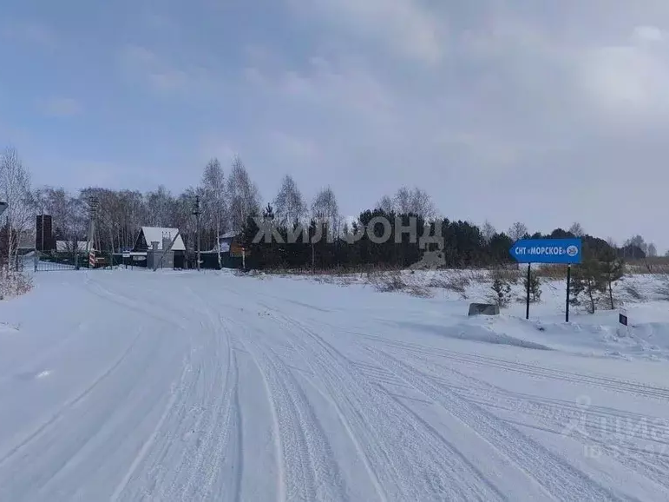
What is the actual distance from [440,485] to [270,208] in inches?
1702

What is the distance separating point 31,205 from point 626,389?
44610 mm

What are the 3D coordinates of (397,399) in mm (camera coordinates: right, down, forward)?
(769, 1796, 5482)

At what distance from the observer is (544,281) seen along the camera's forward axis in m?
21.6

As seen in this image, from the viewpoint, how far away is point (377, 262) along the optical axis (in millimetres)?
43234

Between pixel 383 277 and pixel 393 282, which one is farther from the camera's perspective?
pixel 383 277

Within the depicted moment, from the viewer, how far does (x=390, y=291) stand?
2070 cm

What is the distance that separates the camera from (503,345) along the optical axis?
922 cm

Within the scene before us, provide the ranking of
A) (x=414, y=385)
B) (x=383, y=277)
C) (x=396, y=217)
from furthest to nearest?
(x=396, y=217), (x=383, y=277), (x=414, y=385)

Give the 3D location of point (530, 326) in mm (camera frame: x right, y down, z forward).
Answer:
(4506, 1742, 10324)

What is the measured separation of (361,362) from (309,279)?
2277 cm

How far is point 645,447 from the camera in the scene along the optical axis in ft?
13.2

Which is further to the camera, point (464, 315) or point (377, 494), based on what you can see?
point (464, 315)

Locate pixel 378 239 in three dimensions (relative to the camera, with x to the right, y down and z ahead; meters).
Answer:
(4.47, -1.17, 45.51)

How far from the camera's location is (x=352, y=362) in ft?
24.6

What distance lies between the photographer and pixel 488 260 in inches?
1816

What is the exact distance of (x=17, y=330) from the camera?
32.3 feet

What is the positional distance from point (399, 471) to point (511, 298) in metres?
14.7

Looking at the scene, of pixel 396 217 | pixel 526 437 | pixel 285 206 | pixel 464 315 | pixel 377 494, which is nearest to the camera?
pixel 377 494

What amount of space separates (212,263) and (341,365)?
47377 mm

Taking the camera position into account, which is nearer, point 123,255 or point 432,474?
point 432,474

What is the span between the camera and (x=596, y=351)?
27.8ft

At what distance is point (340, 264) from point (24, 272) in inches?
997
